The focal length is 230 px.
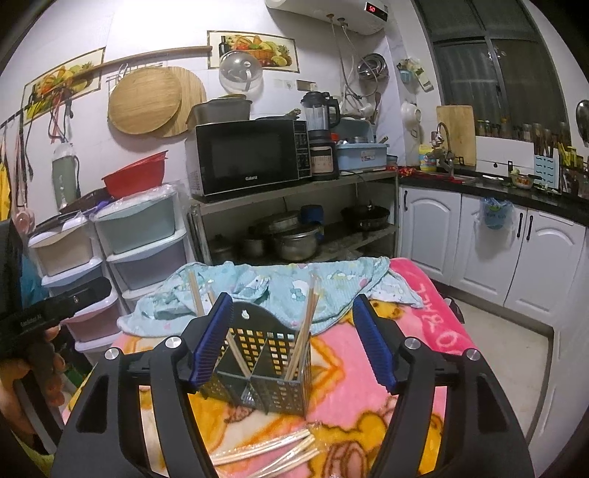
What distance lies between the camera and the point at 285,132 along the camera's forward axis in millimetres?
820

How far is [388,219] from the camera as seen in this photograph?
1.418m

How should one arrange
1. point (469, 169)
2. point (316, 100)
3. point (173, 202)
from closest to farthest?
point (173, 202) < point (316, 100) < point (469, 169)

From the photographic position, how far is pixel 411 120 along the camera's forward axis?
1.340 m

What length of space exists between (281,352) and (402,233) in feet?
4.402

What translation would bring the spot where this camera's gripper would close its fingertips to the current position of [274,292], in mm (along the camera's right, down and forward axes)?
(-42, 81, 383)

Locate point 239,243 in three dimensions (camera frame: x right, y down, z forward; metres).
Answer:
(-0.266, 0.010, 1.126)

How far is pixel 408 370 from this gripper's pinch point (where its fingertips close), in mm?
78

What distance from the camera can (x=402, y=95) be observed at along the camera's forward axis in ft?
4.280

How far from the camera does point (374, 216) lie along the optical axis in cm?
131.4

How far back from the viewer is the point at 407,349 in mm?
70

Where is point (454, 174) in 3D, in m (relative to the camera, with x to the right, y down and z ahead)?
(1.187, -0.491, 1.293)

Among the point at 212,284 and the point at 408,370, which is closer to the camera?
the point at 408,370

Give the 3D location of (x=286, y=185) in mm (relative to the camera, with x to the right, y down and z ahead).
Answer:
(-24, -228, 905)

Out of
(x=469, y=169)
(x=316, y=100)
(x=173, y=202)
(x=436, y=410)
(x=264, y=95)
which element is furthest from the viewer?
(x=469, y=169)

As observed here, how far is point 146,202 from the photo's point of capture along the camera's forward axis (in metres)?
0.626

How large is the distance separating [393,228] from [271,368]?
1.291 metres

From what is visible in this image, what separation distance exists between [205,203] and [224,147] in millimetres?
211

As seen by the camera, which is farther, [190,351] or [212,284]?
[212,284]

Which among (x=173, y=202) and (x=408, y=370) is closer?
(x=408, y=370)

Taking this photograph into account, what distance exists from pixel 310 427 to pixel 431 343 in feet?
0.863

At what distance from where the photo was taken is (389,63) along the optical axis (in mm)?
1186

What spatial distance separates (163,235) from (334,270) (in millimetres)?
603

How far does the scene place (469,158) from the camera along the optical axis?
1196 mm

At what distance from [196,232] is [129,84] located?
850mm

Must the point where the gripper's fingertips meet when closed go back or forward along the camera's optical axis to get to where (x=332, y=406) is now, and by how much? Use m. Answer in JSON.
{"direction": "forward", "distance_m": 0.137}

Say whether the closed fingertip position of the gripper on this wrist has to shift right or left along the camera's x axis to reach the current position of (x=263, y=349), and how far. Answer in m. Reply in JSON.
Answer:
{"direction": "left", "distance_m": 0.040}
